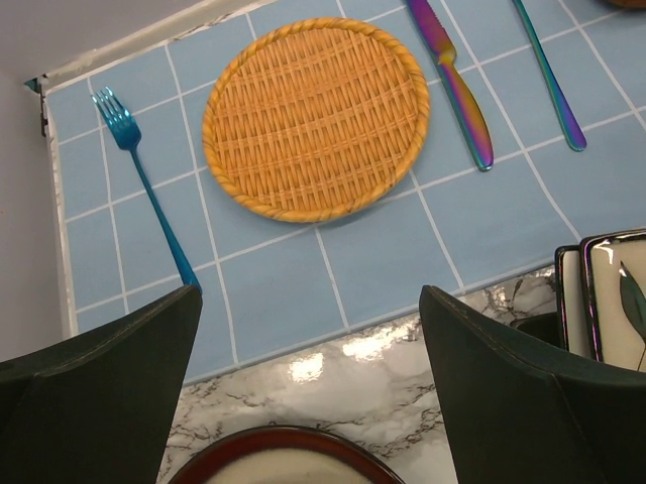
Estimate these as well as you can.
Where's the knife located at (438, 42) relative to the claw, left or right?
Answer:
right
Operator check: the fork located at (122, 125) left or right of TCP?
Answer:
left
For alignment with the glossy dark plate located at (254, 441), would you move the gripper left or right?
Answer:
left
